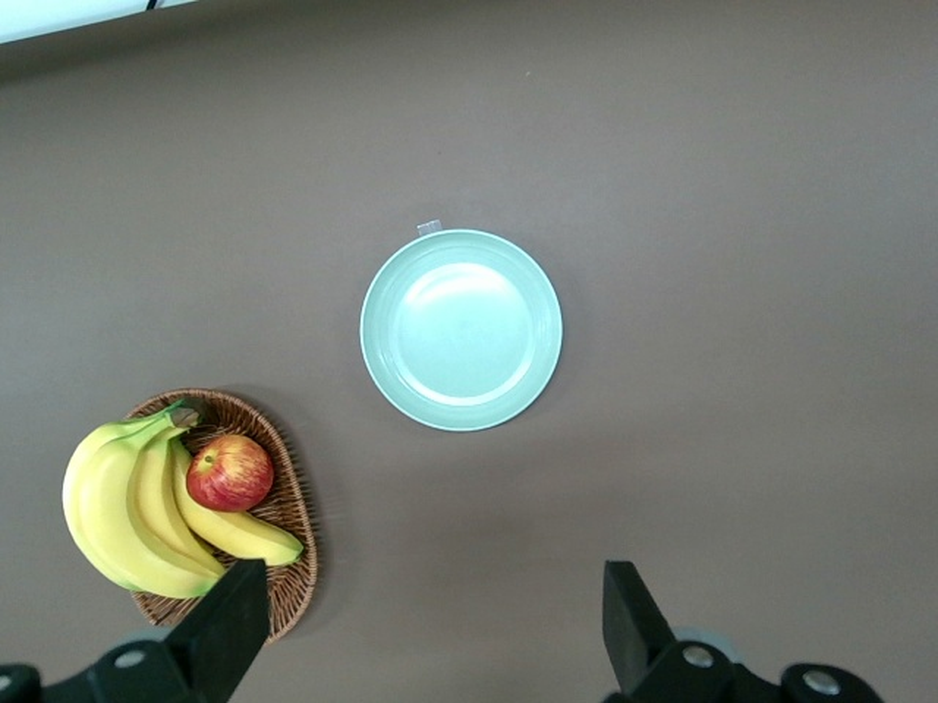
Question: To move the red apple near (229, 476) off the picture by the shortest route, should it be slid right or left?
Answer: Left.

Question: With respect to the red apple near (229, 476), does a rightward slide of the gripper in the camera image move it away from it or toward it?
Answer: Away from it.

